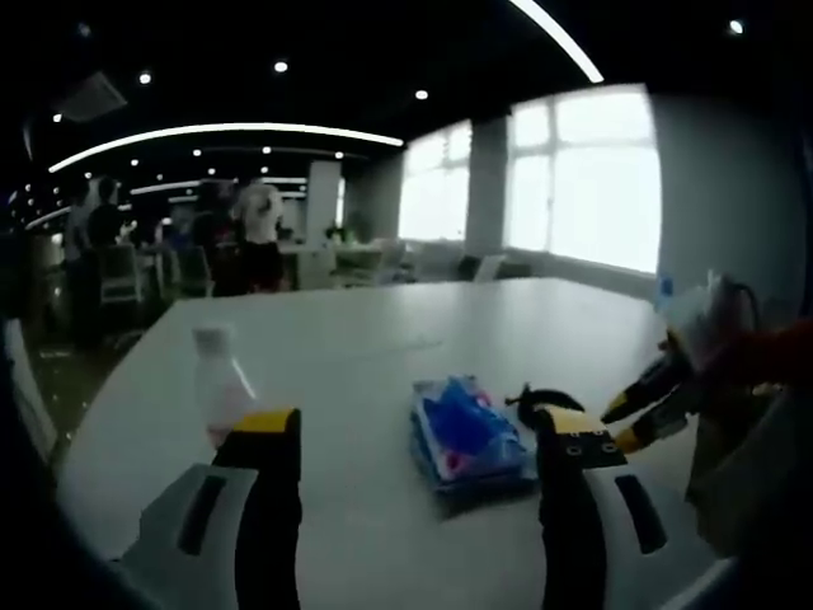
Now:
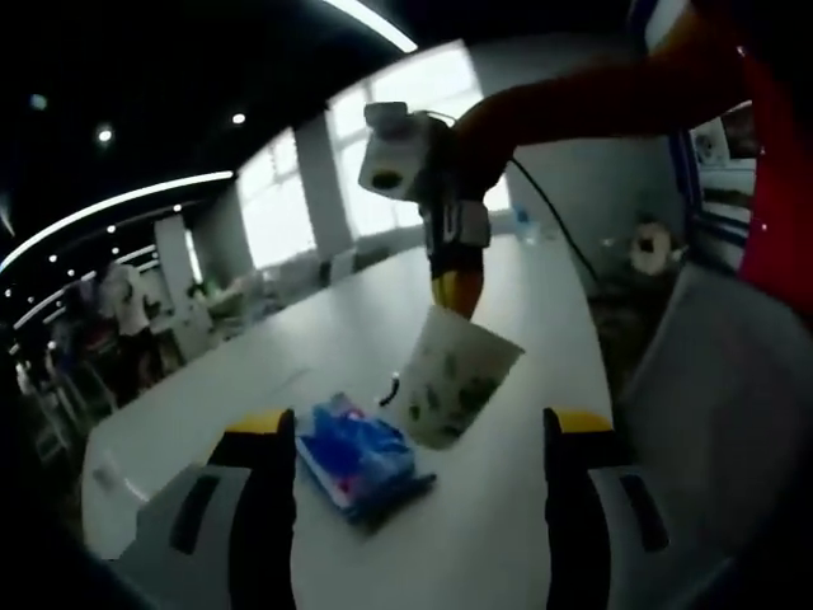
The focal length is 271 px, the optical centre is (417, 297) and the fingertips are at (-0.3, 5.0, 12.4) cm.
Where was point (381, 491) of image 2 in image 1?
[488, 476]
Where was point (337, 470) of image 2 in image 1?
[450, 443]
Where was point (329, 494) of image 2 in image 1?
[434, 462]
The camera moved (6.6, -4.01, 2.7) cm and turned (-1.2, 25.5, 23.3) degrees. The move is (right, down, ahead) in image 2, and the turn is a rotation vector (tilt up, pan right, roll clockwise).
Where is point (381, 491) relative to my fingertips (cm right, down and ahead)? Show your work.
Same point in image 1: (488, 476)
Lens distortion: too large to triangulate
Estimated depth ≈ 21.2 cm
Right of the camera ≈ -3.5 cm
Down from the camera ≈ 18.9 cm
From the fingertips = (right, down, depth) - fingertips = (-3.5, 18.9, 21.2) - (-0.3, 5.0, 12.4) = (-3.2, 13.9, 8.8) cm
Between the fingers? no
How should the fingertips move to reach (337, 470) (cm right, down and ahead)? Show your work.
Same point in image 1: (450, 443)
Lens distortion: too large to triangulate
Estimated depth ≈ 23.6 cm
Right of the camera ≈ -8.6 cm
Down from the camera ≈ 18.5 cm
From the fingertips = (right, down, depth) - fingertips = (-8.6, 18.5, 23.6) - (-0.3, 5.0, 12.4) = (-8.3, 13.5, 11.2) cm
Between the fingers? no
